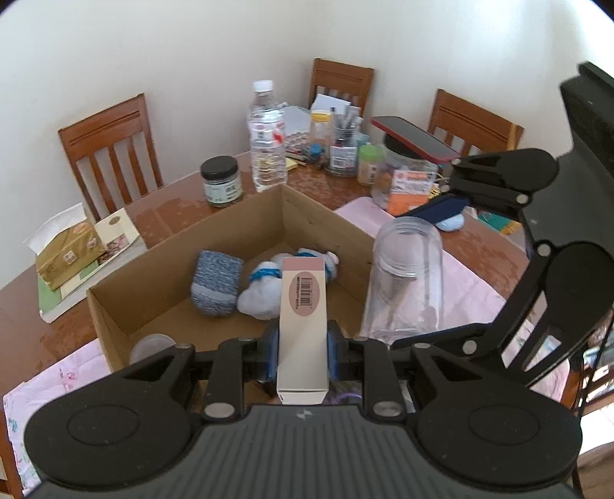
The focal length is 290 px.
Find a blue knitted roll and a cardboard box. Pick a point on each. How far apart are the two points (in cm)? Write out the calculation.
Blue knitted roll: pixel (214, 288), depth ≈ 33.3 cm
Cardboard box: pixel (144, 298), depth ≈ 31.7 cm
Offset in the image plane ≈ 9.3 cm
Depth offset = 33.3 − 31.7 = 1.6 cm
Distance = √(offset in the image plane² + depth offset²) = √(9.3² + 1.6²) = 9.4 cm
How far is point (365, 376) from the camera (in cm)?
7.6
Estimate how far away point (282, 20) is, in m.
1.056
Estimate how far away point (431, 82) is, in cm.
92.0
